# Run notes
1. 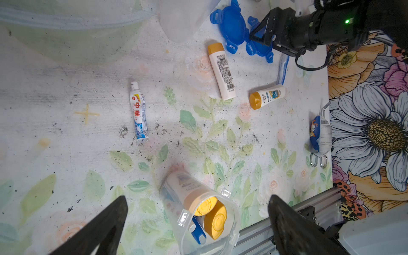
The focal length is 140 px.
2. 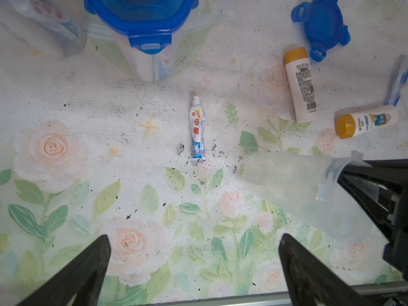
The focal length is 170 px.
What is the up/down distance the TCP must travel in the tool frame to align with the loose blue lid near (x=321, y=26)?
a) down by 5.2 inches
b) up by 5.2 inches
b
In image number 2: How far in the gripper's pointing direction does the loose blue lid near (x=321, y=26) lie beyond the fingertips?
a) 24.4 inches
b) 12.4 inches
b
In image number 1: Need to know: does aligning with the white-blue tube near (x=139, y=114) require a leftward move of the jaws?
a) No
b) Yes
b
